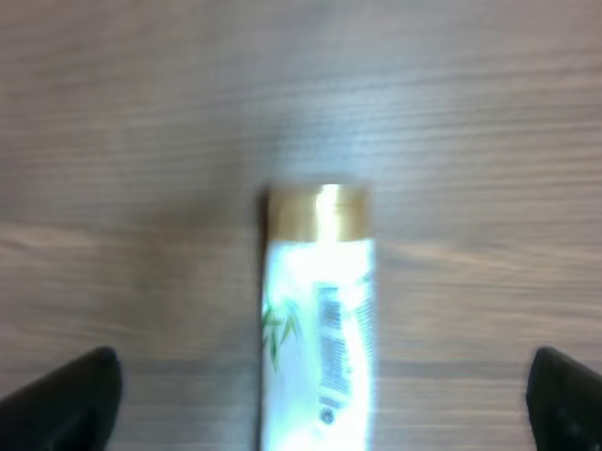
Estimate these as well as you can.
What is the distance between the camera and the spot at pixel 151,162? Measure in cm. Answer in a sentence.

The spot at pixel 151,162 sits 21.0 cm from the camera.

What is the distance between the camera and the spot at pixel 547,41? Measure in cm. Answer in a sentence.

The spot at pixel 547,41 sits 21.8 cm from the camera.

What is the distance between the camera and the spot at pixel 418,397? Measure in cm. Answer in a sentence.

The spot at pixel 418,397 sits 23.5 cm from the camera.

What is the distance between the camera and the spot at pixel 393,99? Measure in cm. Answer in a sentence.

The spot at pixel 393,99 sits 21.5 cm from the camera.

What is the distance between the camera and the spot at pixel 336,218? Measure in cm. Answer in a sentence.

The spot at pixel 336,218 sits 17.5 cm from the camera.

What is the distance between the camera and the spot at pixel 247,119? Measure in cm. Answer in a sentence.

The spot at pixel 247,119 sits 21.1 cm from the camera.

